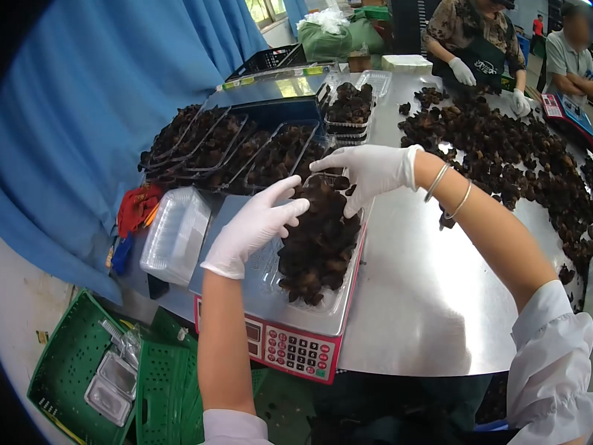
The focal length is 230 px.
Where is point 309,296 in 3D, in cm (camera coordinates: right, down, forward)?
(1.7, 10.4, 30.9)

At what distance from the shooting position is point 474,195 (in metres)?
0.187

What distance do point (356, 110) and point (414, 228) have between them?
0.362 metres

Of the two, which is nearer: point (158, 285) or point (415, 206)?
point (415, 206)

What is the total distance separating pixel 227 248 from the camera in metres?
0.230

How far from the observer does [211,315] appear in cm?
22.5

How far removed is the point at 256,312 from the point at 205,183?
0.472m

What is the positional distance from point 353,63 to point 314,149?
189.3cm

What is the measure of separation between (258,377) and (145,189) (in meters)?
1.076

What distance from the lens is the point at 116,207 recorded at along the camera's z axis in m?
0.762

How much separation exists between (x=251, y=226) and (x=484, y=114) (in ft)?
2.693

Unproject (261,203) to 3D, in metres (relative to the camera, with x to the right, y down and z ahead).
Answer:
(-0.041, -0.022, 0.268)

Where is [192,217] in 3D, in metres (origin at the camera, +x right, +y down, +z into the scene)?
(-0.261, -0.013, 0.531)

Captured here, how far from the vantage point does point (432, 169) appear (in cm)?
21.1

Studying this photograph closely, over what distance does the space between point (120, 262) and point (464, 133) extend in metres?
1.244

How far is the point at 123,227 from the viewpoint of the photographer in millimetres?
723

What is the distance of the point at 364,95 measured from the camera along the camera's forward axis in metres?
0.601

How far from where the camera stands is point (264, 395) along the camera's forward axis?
3.401ft

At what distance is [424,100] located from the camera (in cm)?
63.3
